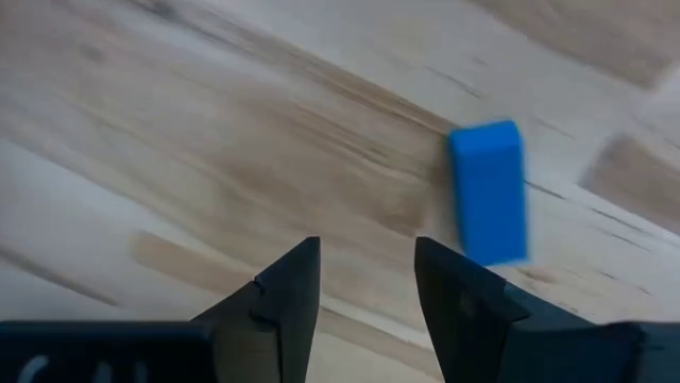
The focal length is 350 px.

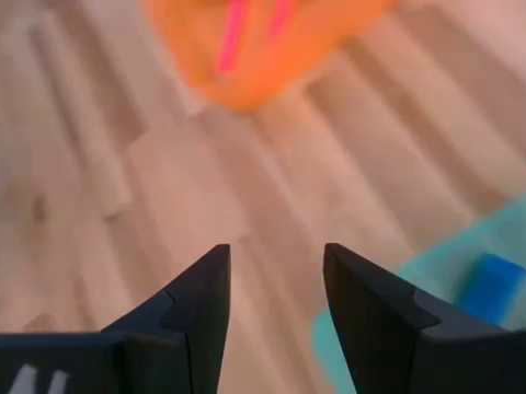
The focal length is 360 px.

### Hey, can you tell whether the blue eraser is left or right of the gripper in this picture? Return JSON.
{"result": "right"}

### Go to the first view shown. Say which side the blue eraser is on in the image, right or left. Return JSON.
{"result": "right"}

